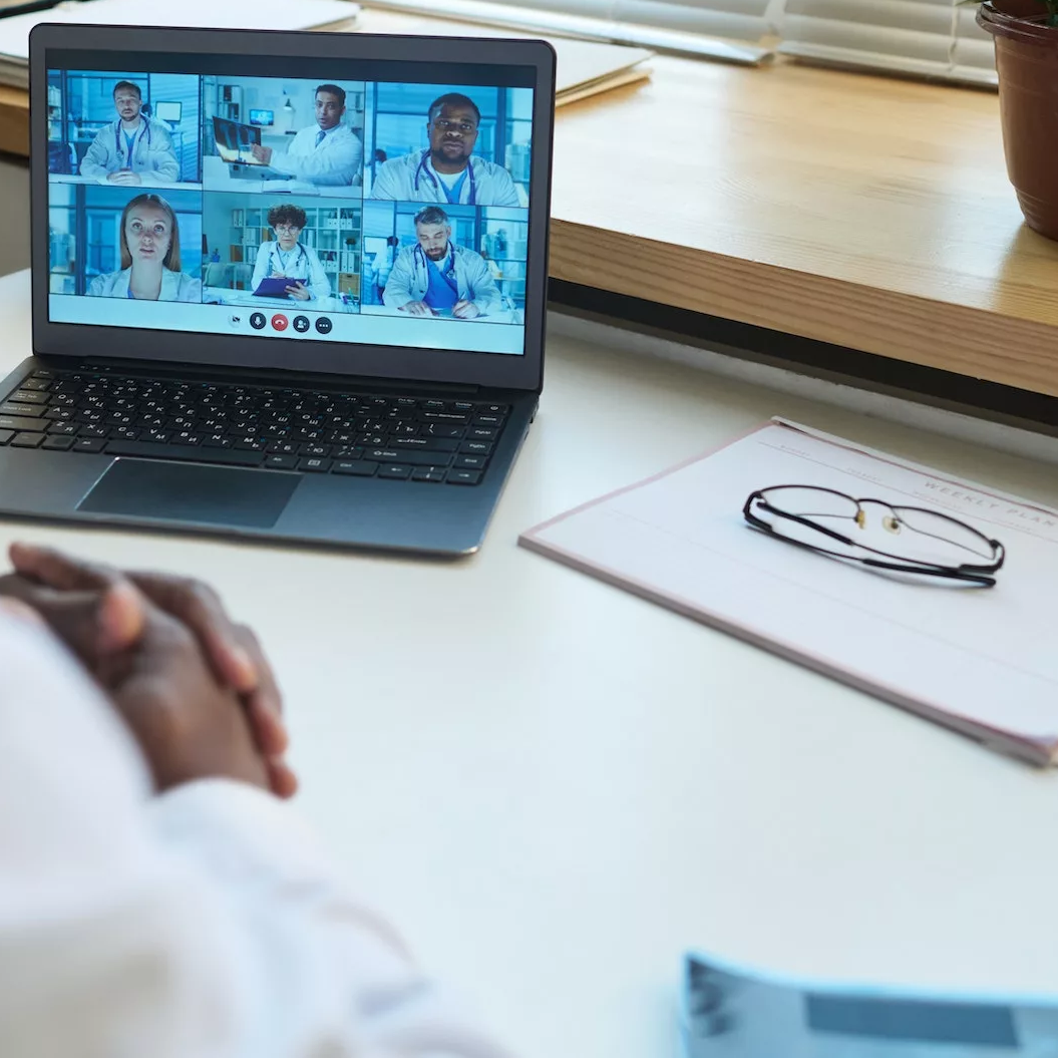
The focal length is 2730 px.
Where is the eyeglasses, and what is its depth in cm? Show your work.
Pixel: (876, 533)
Edges: (744, 502), (1003, 561)
Span in pixels = √((1003 - 744)² + (561 - 502)²) = 266 px
True span ≈ 13.5 cm
Distance from the camera = focal length · true span / span in pixels = 2730 · 13.5 / 266 = 138.6 cm
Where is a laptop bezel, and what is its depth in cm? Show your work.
Pixel: (293, 344)
Edges: (28, 159), (546, 244)
Span in pixels = √((546 - 28)² + (244 - 159)²) = 525 px
True span ≈ 29.6 cm
Distance from the camera = focal length · true span / span in pixels = 2730 · 29.6 / 525 = 153.9 cm
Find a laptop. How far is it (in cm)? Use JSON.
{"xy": [283, 374], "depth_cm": 155.2}
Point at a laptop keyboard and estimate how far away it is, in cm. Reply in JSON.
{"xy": [249, 428], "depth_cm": 149.4}
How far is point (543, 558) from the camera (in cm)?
138.8
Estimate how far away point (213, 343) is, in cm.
156.1
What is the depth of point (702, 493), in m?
1.440
